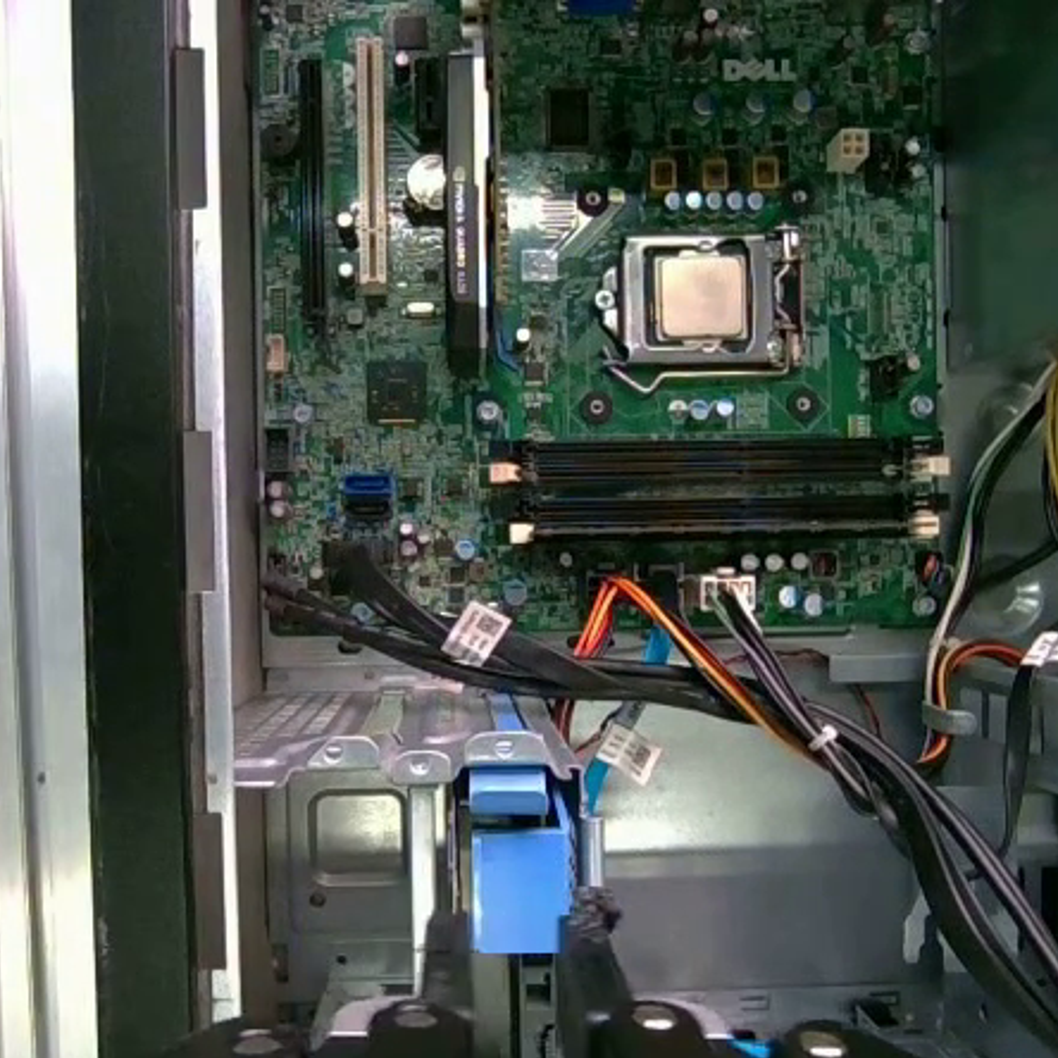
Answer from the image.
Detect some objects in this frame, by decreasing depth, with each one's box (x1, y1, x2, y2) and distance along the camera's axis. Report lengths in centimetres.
1. green computer motherboard: [257, 0, 941, 631], 33.7 cm
2. silver computer processor: [653, 250, 748, 341], 33.3 cm

